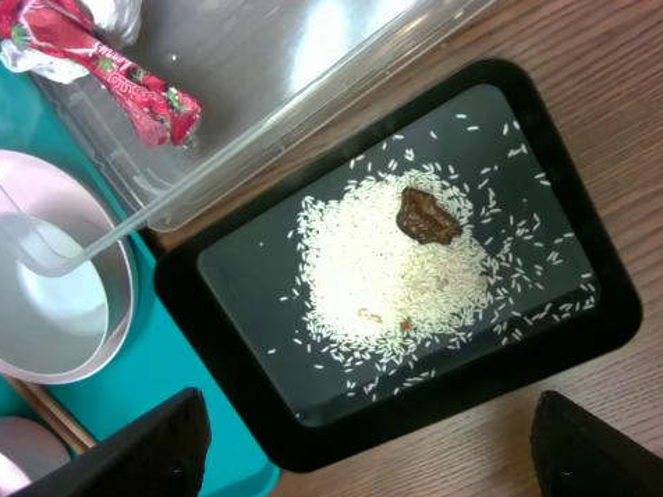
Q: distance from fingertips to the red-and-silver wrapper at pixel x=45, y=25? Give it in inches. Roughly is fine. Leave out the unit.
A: 12
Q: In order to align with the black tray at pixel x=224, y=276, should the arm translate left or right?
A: left
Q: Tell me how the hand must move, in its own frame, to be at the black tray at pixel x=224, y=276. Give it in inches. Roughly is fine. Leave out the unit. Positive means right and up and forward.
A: -4, -4, 9
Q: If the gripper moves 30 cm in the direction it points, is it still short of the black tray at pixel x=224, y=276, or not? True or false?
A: false
